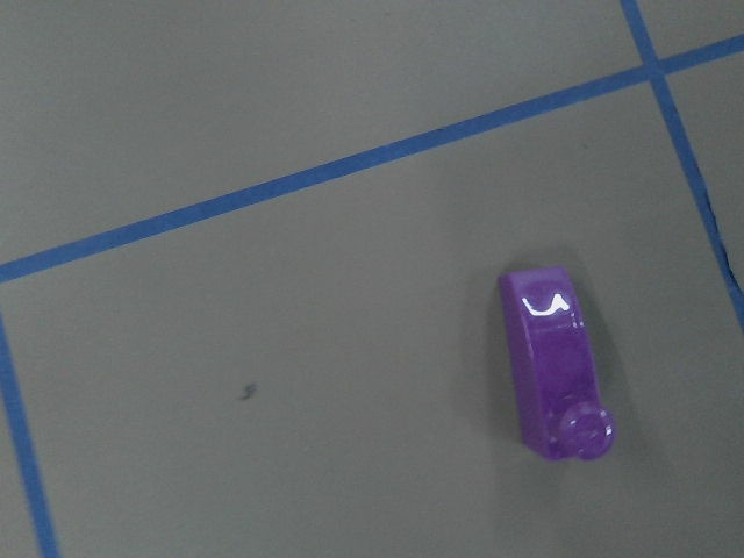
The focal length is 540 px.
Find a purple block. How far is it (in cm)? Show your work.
Location: (564, 419)
Edge pixels: (543, 269), (572, 456)
Span in the image = √((572 − 543)² + (456 − 269)²) = 189 px
Actual span ≈ 9.6 cm
Distance from the camera = focal length × actual span / span in the image = 540 × 9.6 / 189 = 27.4 cm
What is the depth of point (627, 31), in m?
0.33
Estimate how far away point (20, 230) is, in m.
0.30
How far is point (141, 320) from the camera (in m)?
0.30
